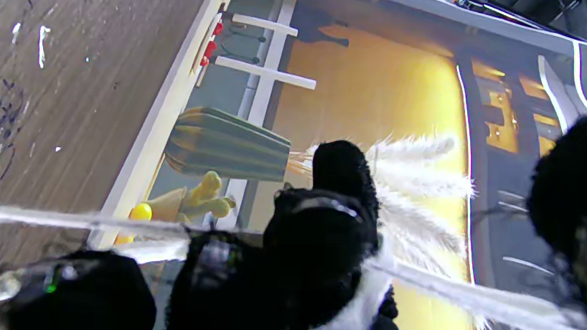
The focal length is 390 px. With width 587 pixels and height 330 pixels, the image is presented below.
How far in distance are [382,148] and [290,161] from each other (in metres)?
0.164

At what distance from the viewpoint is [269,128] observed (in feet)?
2.153

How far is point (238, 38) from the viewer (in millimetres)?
746

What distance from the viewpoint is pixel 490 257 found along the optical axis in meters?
0.636

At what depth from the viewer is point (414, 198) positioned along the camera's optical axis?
2.155 ft

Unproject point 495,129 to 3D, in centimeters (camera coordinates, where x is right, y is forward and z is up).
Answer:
(35.4, 77.3, 6.1)

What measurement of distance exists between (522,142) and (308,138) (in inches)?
15.43

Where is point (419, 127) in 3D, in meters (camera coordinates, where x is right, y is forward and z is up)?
(0.214, 0.737, 0.064)

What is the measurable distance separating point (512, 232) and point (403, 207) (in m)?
0.176

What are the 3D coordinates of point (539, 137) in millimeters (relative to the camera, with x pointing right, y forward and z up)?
(437, 791, 47)

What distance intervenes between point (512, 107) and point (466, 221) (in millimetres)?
284

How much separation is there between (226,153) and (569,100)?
69.2 centimetres

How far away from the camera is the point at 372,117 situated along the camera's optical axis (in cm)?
72.3

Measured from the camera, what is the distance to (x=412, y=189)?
66.3 cm

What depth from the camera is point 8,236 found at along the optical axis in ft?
0.880

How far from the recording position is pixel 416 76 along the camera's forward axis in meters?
0.800

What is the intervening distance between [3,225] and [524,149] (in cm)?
79.7

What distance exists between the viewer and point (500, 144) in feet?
2.483
